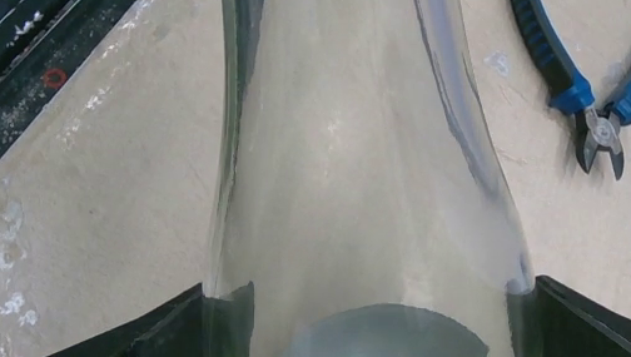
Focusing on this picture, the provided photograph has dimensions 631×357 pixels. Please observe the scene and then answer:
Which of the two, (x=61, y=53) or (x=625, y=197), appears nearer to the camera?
(x=61, y=53)

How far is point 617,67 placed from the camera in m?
0.336

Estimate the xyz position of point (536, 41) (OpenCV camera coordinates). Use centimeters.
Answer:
(13.3, -8.2, 31.0)

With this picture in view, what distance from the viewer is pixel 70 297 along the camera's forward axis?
0.236 m

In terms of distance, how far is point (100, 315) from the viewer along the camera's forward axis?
23.7 centimetres

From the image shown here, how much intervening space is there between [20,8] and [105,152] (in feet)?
0.246

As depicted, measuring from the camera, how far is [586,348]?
3.94 inches

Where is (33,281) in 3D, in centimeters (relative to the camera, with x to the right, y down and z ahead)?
(-11.2, 4.1, 23.5)

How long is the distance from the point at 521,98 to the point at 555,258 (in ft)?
0.315

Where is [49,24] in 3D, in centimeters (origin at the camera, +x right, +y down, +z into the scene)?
(-12.1, -7.1, 26.3)

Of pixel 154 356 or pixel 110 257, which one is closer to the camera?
pixel 154 356

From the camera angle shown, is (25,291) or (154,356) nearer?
(154,356)

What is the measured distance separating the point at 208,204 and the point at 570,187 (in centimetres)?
20.4

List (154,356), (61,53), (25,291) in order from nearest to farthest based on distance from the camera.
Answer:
(154,356) → (25,291) → (61,53)

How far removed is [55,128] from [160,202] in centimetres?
5.5

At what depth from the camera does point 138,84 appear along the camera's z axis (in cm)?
26.4

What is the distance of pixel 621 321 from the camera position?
9.8cm

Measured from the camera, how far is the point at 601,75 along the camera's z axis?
33.0 cm

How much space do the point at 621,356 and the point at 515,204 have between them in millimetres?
217

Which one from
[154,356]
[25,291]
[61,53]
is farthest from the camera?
[61,53]

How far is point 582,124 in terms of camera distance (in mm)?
300

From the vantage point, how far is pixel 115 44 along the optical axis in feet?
0.871
